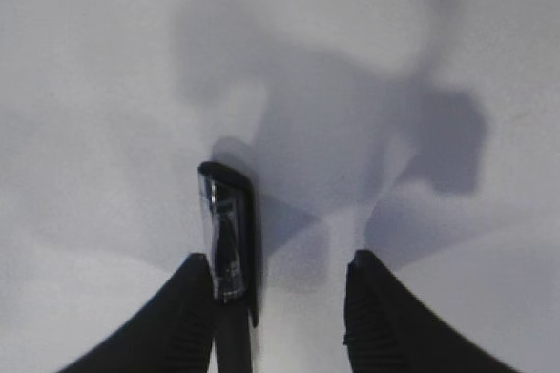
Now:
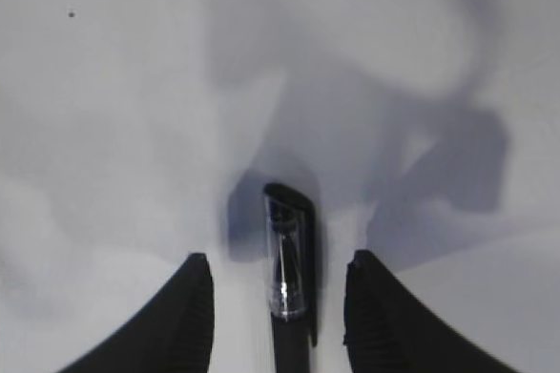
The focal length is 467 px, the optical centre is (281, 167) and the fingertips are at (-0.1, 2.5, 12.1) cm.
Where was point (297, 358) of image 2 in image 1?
[237, 339]
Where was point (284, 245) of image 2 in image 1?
[222, 226]
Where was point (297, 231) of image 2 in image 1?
[234, 210]
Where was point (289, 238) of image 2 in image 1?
[226, 218]
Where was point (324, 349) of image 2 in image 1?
[265, 329]
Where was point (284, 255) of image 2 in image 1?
[222, 235]
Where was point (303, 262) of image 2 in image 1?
[242, 242]
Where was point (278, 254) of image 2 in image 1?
[216, 235]
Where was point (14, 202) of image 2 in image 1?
out of view
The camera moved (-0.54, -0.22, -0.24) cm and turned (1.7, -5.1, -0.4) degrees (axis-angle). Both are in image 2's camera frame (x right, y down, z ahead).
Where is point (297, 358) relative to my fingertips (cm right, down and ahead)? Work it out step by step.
Same point in image 1: (237, 339)
Lens distortion: small
With the camera's turn undone = (237, 339) rotated by (-1.7, 5.1, 0.4) degrees = (277, 354)
Shift in x = 277 - 297 = -20 px
Pixels from centre = 277 - 281 = -4 px
Depth = (focal length · move right - pixels from centre · move ahead) / shift = (467 · (-0.54) - (-4) · (-0.24)) / (-20) = (-252.18 - 0.96) / (-20) = -253.14 / (-20) = 12.7 cm
Right of the camera = (x - centre x) · depth / focal length = (297 - 281) · 12.7 / 467 = 0.4 cm
Down from the camera = (y - centre y) · depth / focal length = (358 - 167) · 12.7 / 467 = 5.2 cm
Offset = (right, down, depth) - fingertips = (0.4, 5.2, 12.7) - (-0.1, 2.5, 12.1) = (0.5, 2.7, 0.6) cm
If I closed now, would that point be between the fingertips? no
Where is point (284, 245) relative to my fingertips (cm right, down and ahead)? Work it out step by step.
Same point in image 1: (222, 226)
Lens distortion: small
With the camera's turn undone = (222, 226) rotated by (-1.7, 5.1, 0.4) degrees = (263, 239)
Shift in x = 263 - 284 = -21 px
Pixels from centre = 263 - 281 = -18 px
Depth = (focal length · move right - pixels from centre · move ahead) / shift = (467 · (-0.54) - (-18) · (-0.24)) / (-21) = (-252.18 - 4.32) / (-21) = -256.5 / (-21) = 12.2 cm
Right of the camera = (x - centre x) · depth / focal length = (284 - 281) · 12.2 / 467 = 0.1 cm
Down from the camera = (y - centre y) · depth / focal length = (245 - 167) · 12.2 / 467 = 2.0 cm
Offset = (right, down, depth) - fingertips = (0.1, 2.0, 12.2) - (-0.1, 2.5, 12.1) = (0.2, -0.5, 0.1) cm
If I closed now, would that point be between the fingertips? yes
